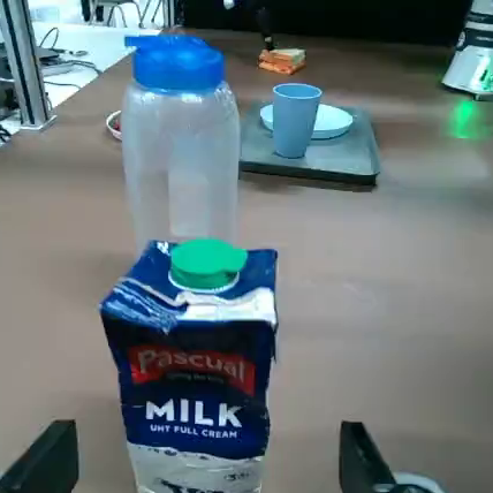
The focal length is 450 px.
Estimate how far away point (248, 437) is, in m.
0.212
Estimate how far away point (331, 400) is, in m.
0.383
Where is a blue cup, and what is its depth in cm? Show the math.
Location: (295, 100)
Endpoints: (297, 83), (297, 157)
Apparent size = 157 − 83 = 74 px
Real size ≈ 12.2 cm
Distance = focal length × real size / apparent size = 450 × 12.2 / 74 = 74.2 cm
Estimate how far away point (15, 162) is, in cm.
72.9
